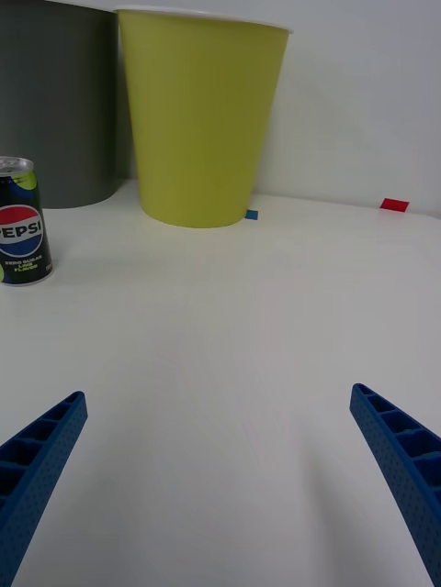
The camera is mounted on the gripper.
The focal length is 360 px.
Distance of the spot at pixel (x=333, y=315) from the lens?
Roughly 0.342 metres.
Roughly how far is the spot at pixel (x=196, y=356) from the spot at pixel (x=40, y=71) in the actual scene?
It comes to 0.364 metres.
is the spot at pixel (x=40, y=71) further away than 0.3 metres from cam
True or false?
True
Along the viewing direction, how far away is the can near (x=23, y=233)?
Close to 0.308 metres.
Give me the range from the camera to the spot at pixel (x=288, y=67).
Close to 0.523 metres.
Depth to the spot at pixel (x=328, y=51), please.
Roughly 0.509 metres from the viewpoint.
